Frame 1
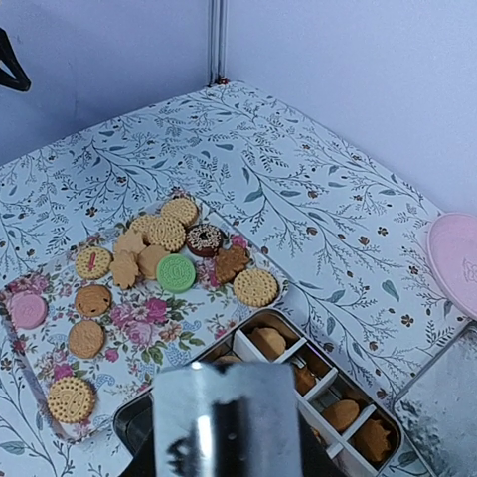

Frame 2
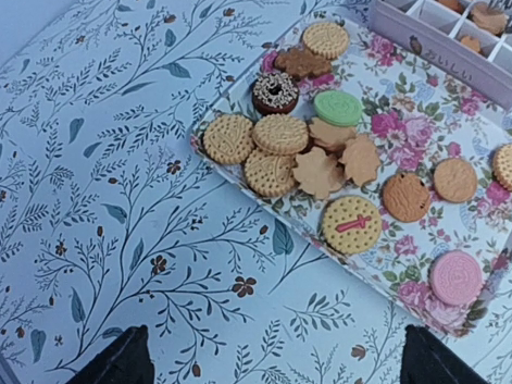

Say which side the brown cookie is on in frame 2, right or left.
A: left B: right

B: right

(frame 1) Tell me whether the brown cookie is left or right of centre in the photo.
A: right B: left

B: left

